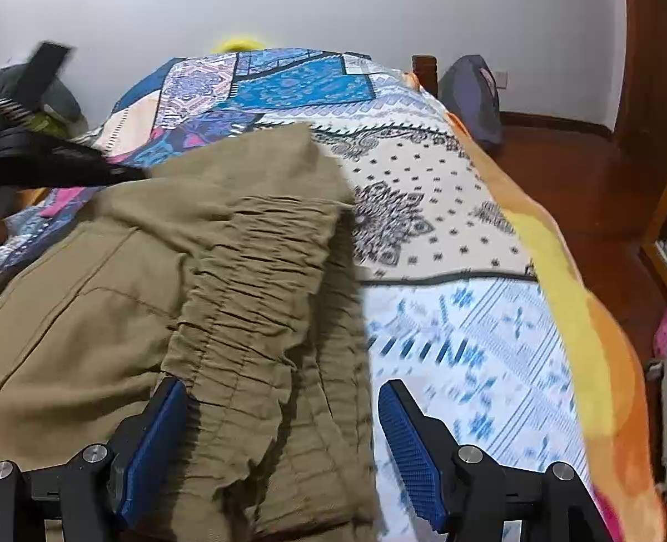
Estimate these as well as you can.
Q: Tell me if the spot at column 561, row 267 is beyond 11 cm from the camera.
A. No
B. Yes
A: B.
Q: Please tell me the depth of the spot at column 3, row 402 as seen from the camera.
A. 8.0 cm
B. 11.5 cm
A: A.
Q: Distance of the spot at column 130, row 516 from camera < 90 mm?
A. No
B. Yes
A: B.
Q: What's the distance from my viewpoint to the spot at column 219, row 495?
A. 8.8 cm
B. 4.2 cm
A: A.
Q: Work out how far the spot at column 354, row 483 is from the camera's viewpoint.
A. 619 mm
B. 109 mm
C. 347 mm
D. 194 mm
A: B.
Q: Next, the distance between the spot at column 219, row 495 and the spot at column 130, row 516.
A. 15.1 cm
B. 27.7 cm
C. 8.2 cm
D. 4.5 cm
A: D.
